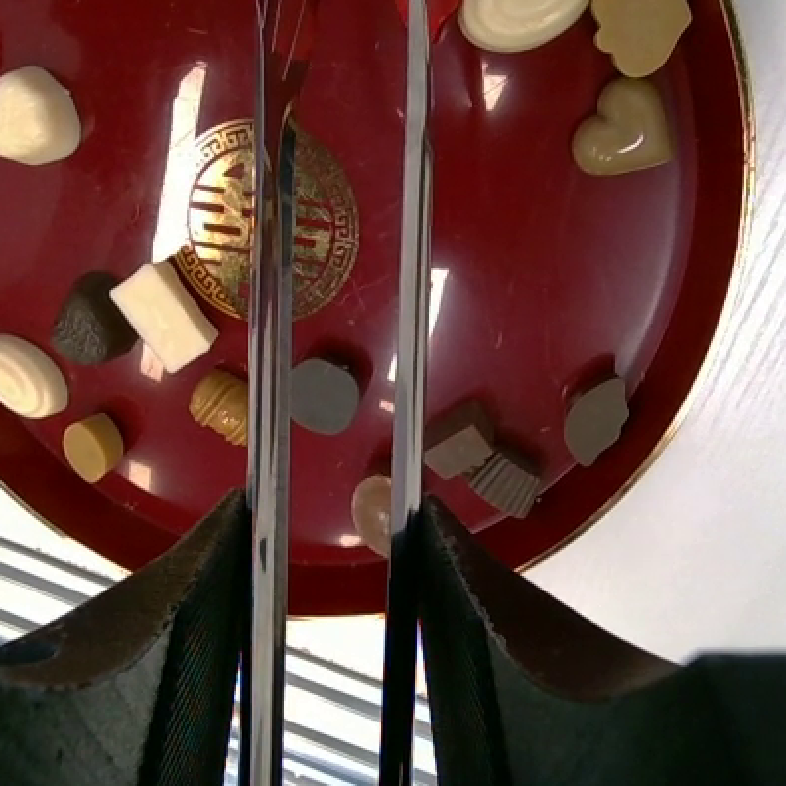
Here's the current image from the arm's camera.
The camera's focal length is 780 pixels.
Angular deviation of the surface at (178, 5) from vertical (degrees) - 90°
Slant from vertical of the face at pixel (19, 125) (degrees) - 81°
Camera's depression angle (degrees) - 65°
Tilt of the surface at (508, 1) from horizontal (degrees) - 8°
